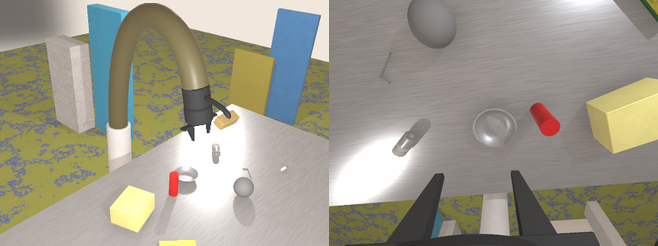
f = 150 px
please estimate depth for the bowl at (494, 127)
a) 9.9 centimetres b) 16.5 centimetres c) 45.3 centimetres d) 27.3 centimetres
d
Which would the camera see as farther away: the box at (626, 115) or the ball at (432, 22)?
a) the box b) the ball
a
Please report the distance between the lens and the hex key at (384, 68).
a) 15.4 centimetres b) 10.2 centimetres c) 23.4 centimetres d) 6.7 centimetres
c
